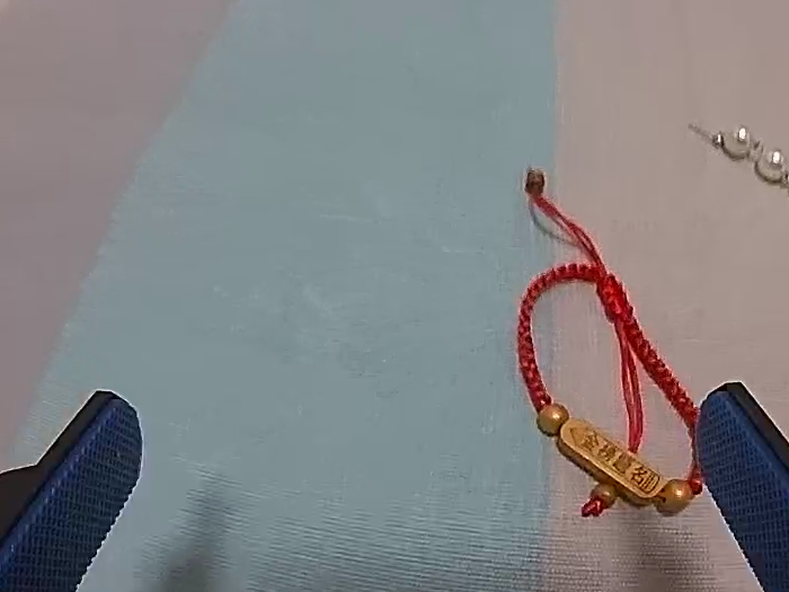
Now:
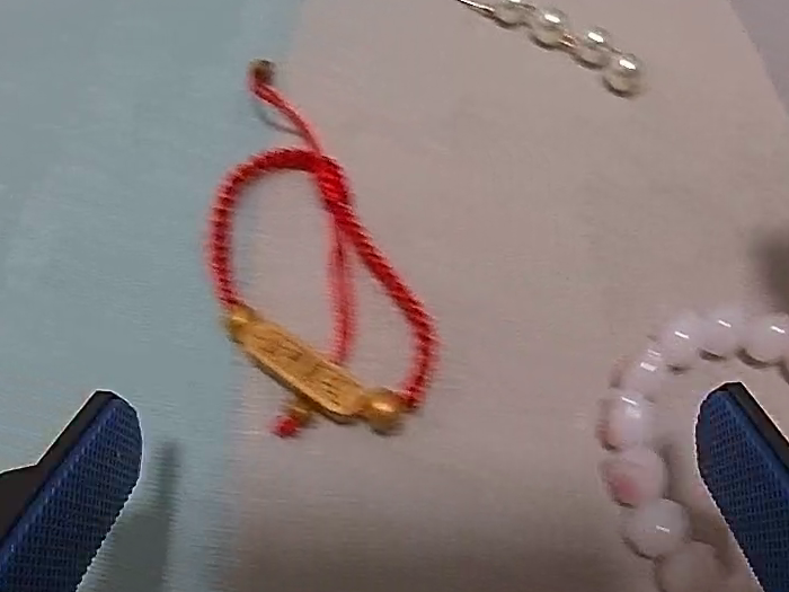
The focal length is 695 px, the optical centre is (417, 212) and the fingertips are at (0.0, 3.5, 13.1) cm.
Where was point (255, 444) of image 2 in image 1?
[565, 522]
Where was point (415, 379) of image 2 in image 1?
[694, 471]
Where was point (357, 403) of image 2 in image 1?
[659, 489]
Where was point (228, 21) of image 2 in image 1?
[483, 124]
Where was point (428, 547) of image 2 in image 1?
out of view
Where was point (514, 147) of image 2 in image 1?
[752, 274]
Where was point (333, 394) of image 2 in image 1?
[638, 482]
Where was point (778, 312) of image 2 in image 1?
out of view
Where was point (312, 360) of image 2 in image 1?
[618, 453]
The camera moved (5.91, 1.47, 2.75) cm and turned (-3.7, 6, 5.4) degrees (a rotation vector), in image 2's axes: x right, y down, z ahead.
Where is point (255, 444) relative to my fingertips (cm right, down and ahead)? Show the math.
Match in image 1: (565, 522)
Lens distortion: too large to triangulate
Estimated depth ≈ 13.6 cm
Right of the camera ≈ -3.4 cm
Down from the camera ≈ 4.8 cm
Offset = (right, down, depth) - fingertips = (-3.4, 4.8, 13.6) - (0.0, 3.5, 13.1) = (-3.4, 1.3, 0.5) cm
Is that point where the fingertips would close? maybe
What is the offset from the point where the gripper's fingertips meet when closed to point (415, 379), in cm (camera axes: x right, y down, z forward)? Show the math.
Match in image 1: (694, 471)
Lens distortion: too large to triangulate
Estimated depth ≈ 13.9 cm
Right of the camera = (x - centre x) × depth / focal length = (415 - 417) × 13.9 / 695 = 0.0 cm
Down from the camera = (y - centre y) × depth / focal length = (379 - 212) × 13.9 / 695 = 3.3 cm
Offset = (right, down, depth) - fingertips = (0.0, 3.3, 13.9) - (0.0, 3.5, 13.1) = (0.0, -0.2, 0.8) cm
Is that point where the fingertips would close? maybe
